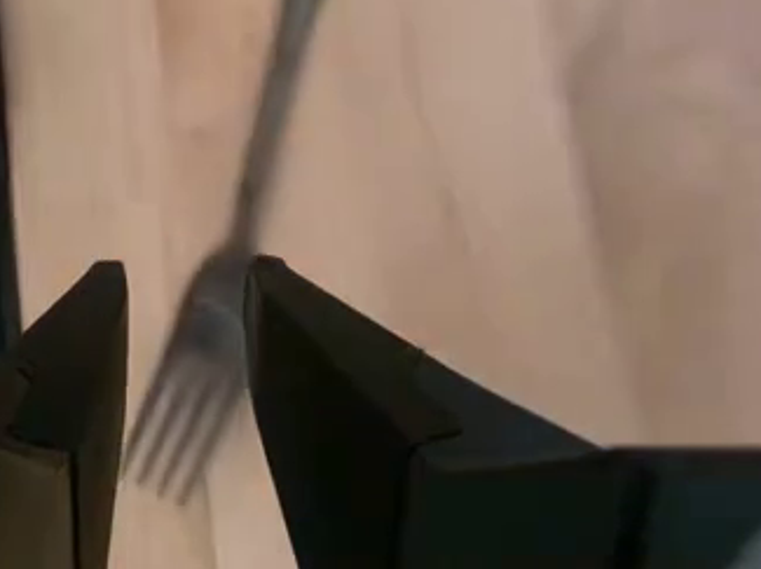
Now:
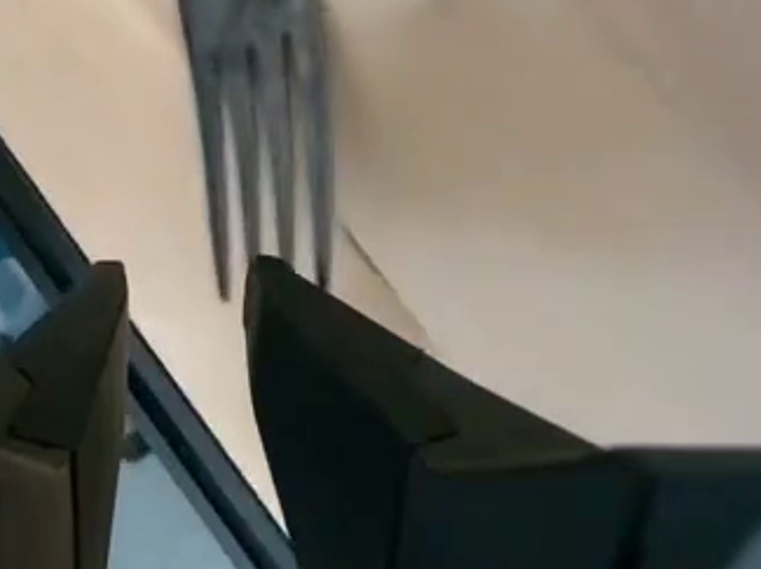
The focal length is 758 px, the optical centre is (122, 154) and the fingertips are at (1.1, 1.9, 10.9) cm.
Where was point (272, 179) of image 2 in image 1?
[182, 430]
